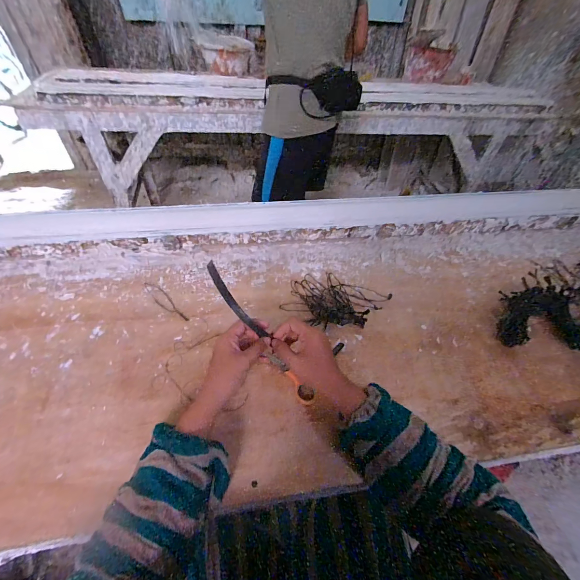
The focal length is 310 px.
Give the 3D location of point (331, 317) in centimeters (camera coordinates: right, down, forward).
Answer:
(7.6, 5.0, 56.2)

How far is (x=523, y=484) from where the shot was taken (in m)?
1.184

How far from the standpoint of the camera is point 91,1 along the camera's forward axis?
65.97 inches

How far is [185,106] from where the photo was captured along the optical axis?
1241 millimetres

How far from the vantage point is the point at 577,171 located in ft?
5.301

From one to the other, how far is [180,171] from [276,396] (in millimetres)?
2327

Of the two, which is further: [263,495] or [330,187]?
[330,187]

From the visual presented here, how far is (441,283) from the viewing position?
0.658 m

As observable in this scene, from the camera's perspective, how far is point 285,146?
43.95 inches

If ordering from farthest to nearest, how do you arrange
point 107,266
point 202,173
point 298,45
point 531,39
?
1. point 202,173
2. point 531,39
3. point 298,45
4. point 107,266

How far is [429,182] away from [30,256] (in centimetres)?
236.3

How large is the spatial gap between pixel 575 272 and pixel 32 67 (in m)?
2.705

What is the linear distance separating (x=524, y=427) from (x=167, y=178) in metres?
2.504

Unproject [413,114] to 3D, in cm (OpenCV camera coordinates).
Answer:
(57.6, -81.6, 142.1)

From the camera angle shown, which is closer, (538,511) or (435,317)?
(435,317)

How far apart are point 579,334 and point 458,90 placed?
1467 mm

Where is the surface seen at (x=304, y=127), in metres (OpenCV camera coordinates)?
(0.050, -0.573, 1.078)

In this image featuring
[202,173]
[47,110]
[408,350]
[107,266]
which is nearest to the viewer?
[408,350]

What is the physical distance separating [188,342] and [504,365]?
53.8cm

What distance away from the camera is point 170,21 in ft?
5.805

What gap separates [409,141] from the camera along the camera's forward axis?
2.196 m

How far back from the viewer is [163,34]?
1.806 m

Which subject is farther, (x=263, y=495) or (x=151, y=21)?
(x=151, y=21)
